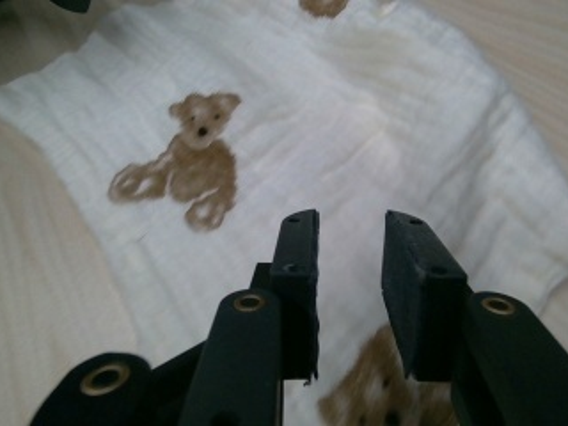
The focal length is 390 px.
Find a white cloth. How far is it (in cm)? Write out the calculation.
Pixel: (378, 125)
Endpoints: (120, 284), (485, 65)
Span in pixels = sqrt((485 - 120)**2 + (284 - 65)**2) = 426 px
Physical span ~ 20.9 cm
Depth = focal length * physical span / span in pixels = 390 * 20.9 / 426 = 19.1 cm
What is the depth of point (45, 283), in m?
0.168
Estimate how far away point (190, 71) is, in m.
0.228
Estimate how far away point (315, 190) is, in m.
0.176
